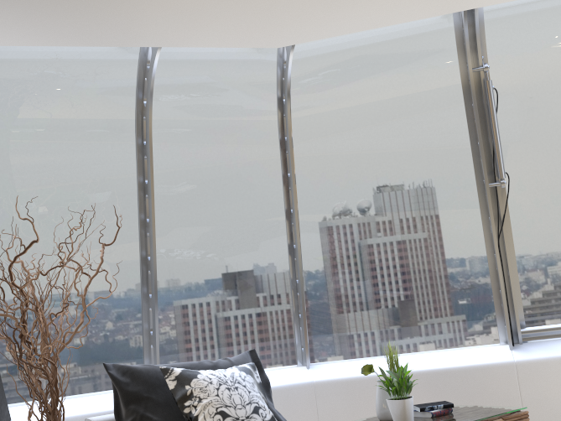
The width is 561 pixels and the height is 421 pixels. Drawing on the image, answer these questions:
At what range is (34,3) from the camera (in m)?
3.90

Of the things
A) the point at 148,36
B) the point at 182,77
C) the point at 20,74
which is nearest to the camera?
the point at 148,36

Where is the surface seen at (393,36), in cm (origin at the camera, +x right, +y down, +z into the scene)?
(86, -132, 561)

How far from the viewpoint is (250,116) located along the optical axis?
601 cm

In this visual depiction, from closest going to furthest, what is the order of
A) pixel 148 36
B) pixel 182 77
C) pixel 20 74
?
pixel 148 36 < pixel 20 74 < pixel 182 77

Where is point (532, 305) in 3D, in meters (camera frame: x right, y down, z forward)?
(2.03, 0.77, 5.97)

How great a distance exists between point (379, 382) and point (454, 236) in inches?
66.8

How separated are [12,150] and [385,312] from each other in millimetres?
3214

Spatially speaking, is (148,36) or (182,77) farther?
(182,77)

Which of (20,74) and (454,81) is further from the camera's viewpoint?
(454,81)

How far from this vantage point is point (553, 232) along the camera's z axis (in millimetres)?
5847

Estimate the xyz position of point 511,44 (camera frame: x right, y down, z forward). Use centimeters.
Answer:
(175, -125, 560)

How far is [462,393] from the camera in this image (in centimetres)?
561

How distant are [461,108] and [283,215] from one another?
5.54 feet

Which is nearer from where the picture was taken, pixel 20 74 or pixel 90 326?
pixel 20 74

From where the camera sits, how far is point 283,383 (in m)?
5.84

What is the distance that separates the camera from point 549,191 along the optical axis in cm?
580

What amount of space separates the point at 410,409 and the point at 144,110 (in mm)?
2888

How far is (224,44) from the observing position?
475 cm

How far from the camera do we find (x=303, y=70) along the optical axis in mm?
5886

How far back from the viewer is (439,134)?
5.90 metres

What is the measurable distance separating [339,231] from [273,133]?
98 cm

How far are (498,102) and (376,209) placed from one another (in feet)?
4.17
